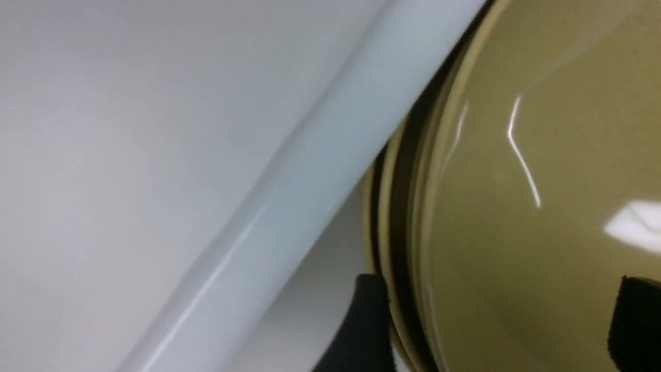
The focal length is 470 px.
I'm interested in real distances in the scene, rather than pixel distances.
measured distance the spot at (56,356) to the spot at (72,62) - 14.4 cm.
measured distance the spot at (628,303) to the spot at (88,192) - 22.9 cm.
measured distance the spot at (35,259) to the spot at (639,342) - 24.6 cm.
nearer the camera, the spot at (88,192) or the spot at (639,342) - The spot at (639,342).
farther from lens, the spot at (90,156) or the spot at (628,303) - The spot at (90,156).
